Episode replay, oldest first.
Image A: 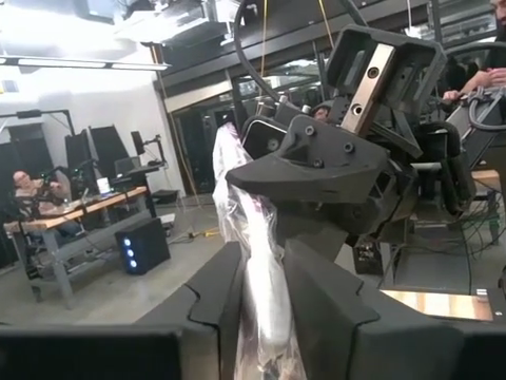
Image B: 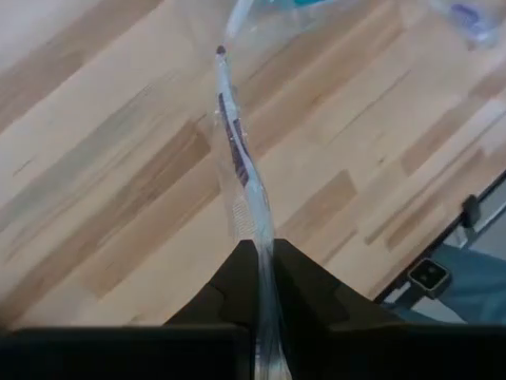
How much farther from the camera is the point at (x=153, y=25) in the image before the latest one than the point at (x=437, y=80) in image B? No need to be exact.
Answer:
4.2 metres
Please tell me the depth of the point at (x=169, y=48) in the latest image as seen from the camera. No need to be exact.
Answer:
about 0.3 metres
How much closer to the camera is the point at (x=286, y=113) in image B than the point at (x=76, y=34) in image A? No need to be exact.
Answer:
3.7 metres
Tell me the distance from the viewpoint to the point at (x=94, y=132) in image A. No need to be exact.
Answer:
about 4.4 metres
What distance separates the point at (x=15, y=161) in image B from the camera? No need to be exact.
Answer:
about 0.3 metres
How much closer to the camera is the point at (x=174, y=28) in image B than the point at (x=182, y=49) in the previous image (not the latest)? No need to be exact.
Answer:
5.2 metres
